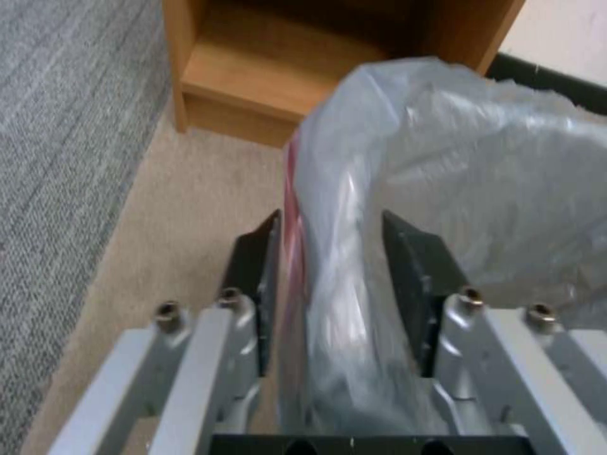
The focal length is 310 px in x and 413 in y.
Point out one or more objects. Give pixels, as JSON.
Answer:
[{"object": "bag", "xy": [481, 177]}]

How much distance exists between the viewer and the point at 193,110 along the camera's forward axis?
45.2 cm

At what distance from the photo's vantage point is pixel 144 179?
41.4 cm

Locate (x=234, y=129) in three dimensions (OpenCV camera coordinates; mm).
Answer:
(-104, -111, 470)

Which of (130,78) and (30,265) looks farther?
(130,78)

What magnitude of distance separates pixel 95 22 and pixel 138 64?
114 millimetres

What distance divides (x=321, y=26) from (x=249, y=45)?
0.150 metres

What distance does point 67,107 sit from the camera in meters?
0.445

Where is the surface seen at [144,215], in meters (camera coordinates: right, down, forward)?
(-0.201, -0.011, 0.390)

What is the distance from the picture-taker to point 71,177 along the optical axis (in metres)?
0.396

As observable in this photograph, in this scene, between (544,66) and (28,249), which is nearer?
(28,249)

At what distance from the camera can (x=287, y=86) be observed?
1.509 feet

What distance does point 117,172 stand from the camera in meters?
0.413

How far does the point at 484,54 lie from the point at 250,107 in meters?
0.300

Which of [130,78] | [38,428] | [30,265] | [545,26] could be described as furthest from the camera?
[545,26]

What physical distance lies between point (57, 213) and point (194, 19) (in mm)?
261

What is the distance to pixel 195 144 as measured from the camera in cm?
45.9

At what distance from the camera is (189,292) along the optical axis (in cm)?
35.8
